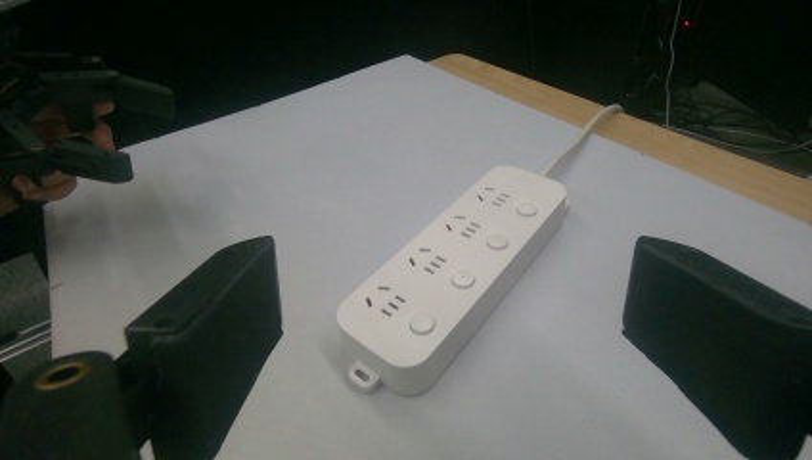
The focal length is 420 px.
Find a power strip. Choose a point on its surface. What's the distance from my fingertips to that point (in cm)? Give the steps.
Where the fingertips would meet: pixel (438, 261), depth ≈ 11.2 cm
Power strip: pixel (412, 313), depth ≈ 24.4 cm
Forward = object depth − fingertip depth = 24.4 − 11.2 = 13.2 cm
Right of the fingertips ≈ -0.4 cm
Down from the fingertips ≈ 4.0 cm
Total distance = √(forward² + right² + down²) = √(13.2² + (-0.4)² + 4.0²) = 13.8 cm
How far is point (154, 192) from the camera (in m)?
0.417
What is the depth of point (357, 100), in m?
0.537
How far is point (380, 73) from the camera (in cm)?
59.3
